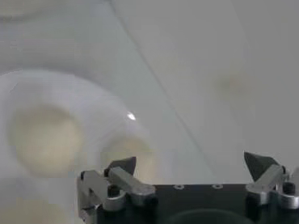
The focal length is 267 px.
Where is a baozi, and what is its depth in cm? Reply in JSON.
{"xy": [44, 139], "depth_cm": 31.9}
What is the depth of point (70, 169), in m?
0.325
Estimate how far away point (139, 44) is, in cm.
63.3
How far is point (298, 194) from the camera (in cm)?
14.7
